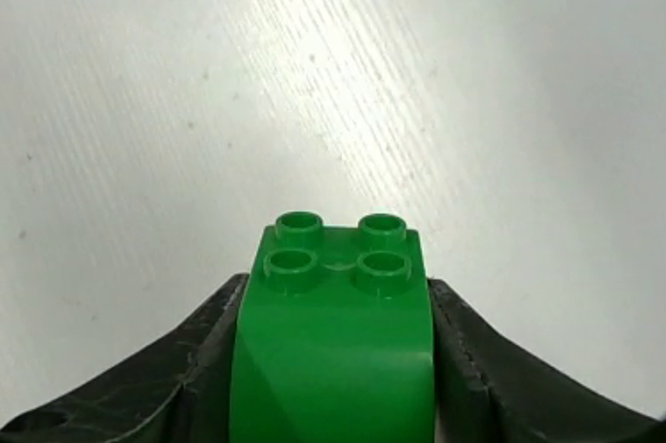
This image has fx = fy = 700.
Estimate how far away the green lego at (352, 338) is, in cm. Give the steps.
True size ≈ 3.1 cm
Endpoints: (235, 338), (431, 338)
Size in pixels = 431 - 235 = 196 px
Distance from the camera = focal length * true size / size in pixels = 700 * 3.1 / 196 = 11.1 cm
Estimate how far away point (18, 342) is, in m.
0.30
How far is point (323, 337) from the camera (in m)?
0.11
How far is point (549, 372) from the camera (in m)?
0.09
